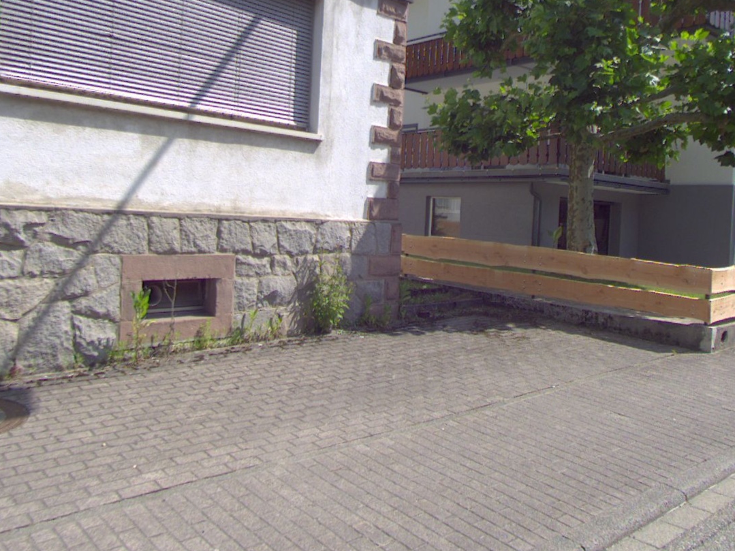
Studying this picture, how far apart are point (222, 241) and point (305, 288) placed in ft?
3.64

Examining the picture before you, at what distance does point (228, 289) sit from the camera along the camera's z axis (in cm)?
603

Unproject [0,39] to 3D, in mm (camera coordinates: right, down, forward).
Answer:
(-2600, -1606, 4594)

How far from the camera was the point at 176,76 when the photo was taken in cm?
560

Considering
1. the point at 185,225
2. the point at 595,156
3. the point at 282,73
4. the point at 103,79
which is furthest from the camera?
the point at 595,156

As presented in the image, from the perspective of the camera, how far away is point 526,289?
8.63 m

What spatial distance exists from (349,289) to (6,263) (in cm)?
325

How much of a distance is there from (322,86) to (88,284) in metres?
2.96

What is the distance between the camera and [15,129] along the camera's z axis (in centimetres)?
467

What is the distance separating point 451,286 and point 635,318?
7.94 feet

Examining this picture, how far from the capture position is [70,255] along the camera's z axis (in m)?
4.99

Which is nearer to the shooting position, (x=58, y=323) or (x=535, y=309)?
(x=58, y=323)

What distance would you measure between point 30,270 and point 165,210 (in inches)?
45.3

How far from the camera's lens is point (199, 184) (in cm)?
576

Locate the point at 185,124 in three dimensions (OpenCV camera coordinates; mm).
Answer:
(-1544, -1234, 5605)

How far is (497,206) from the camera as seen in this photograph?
1315 cm

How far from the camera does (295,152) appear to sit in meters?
6.52

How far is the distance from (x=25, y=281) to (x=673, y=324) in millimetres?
6352

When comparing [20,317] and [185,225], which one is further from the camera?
[185,225]

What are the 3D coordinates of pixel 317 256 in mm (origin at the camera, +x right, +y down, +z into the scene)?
(-509, -189, 6725)

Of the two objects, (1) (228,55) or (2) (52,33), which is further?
(1) (228,55)

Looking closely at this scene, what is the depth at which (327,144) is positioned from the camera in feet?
22.3

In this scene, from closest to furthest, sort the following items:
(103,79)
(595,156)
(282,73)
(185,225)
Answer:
1. (103,79)
2. (185,225)
3. (282,73)
4. (595,156)
